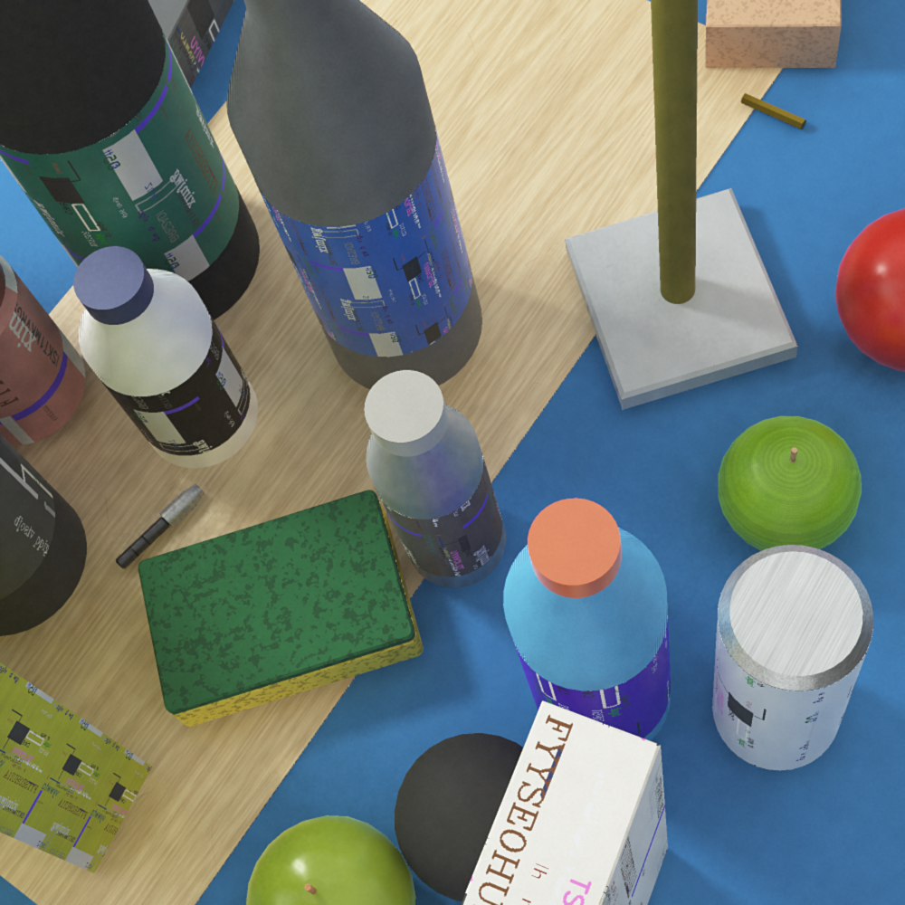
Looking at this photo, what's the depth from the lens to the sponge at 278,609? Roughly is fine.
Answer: 66 cm.
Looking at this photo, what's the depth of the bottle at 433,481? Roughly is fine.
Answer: 59 cm.
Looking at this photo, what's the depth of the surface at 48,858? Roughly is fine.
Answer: 66 cm.
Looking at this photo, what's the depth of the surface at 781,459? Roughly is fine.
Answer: 63 cm.
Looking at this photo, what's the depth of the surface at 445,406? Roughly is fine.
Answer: 57 cm.
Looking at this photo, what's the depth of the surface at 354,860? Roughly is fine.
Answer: 59 cm.
